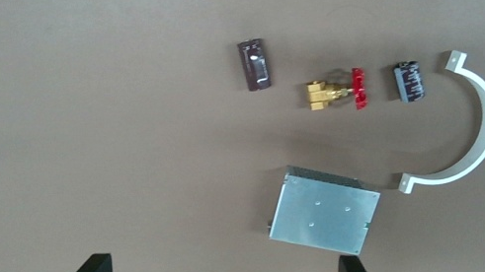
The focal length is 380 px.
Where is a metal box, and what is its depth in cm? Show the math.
Pixel: (324, 216)
Endpoints: (277, 202), (370, 221)
Span in the image = √((370 - 277)² + (221 - 202)²) = 95 px
Actual span ≈ 13.0 cm
Depth = focal length · actual span / span in the image = 380 · 13.0 / 95 = 52.0 cm
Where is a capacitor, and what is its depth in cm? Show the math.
Pixel: (410, 79)
Endpoints: (404, 62), (413, 101)
Span in the image = √((413 - 404)² + (101 - 62)²) = 40 px
Actual span ≈ 5.0 cm
Depth = focal length · actual span / span in the image = 380 · 5.0 / 40 = 47.5 cm
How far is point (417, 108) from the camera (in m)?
0.517
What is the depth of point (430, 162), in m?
0.539
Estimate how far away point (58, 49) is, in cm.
49.0
